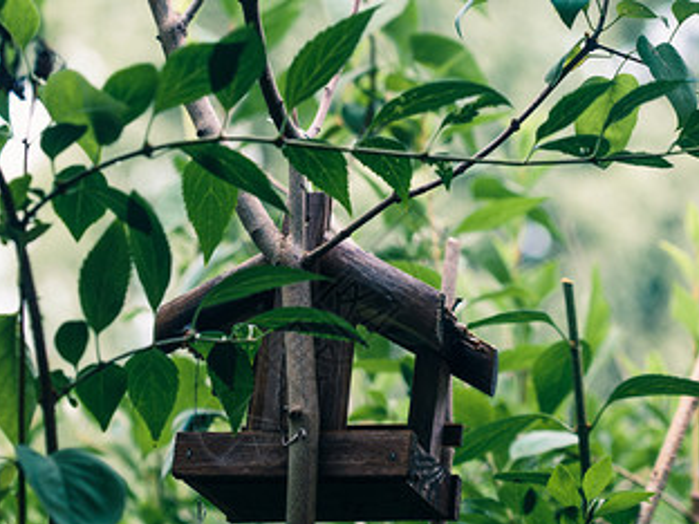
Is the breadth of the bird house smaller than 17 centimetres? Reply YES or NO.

NO

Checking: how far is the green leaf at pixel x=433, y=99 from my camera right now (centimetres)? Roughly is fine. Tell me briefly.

Its depth is about 97 centimetres.

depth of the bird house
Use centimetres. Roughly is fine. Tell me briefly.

The depth is 110 centimetres.

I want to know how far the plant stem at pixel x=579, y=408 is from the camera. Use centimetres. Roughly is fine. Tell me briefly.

Maybe 117 centimetres.

